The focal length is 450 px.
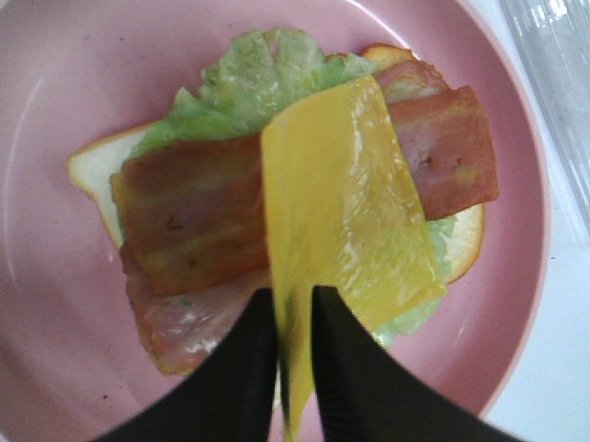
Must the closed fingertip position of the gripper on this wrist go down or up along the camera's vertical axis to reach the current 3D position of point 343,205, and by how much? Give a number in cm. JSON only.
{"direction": "up", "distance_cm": 3.0}

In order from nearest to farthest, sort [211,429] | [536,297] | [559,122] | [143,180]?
[211,429] → [143,180] → [536,297] → [559,122]

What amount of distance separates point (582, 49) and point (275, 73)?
14.8 centimetres

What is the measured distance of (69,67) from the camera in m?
0.148

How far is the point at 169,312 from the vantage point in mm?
137

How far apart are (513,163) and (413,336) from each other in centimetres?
8.0

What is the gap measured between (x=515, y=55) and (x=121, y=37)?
165 mm

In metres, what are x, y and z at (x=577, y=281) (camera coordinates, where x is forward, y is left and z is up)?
(0.223, -0.138, -0.039)

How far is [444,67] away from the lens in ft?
0.578

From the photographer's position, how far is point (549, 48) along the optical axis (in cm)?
20.5

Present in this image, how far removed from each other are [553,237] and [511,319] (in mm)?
61

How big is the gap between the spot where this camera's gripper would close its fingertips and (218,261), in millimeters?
30

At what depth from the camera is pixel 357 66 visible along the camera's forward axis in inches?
6.18

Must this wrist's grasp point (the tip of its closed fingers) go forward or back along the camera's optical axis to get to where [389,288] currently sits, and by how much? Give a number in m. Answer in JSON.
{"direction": "forward", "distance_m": 0.026}

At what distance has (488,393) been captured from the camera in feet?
0.570

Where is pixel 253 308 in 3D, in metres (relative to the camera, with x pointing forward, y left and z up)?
(0.103, 0.009, -0.024)

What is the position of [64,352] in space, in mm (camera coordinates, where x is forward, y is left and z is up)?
(154, 76, -51)

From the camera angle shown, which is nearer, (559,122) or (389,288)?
(389,288)

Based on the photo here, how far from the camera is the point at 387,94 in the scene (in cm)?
15.8

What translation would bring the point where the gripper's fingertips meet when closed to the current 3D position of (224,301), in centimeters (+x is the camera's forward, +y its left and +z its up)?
(1.9, 2.1, 0.1)

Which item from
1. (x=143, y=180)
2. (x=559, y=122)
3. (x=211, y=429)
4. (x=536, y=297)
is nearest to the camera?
(x=211, y=429)

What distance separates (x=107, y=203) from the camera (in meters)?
0.138

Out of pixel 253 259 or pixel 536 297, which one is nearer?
pixel 253 259

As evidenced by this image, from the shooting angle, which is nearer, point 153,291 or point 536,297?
point 153,291

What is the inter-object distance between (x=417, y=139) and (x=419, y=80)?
0.023 m

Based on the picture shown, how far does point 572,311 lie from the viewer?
0.223 m
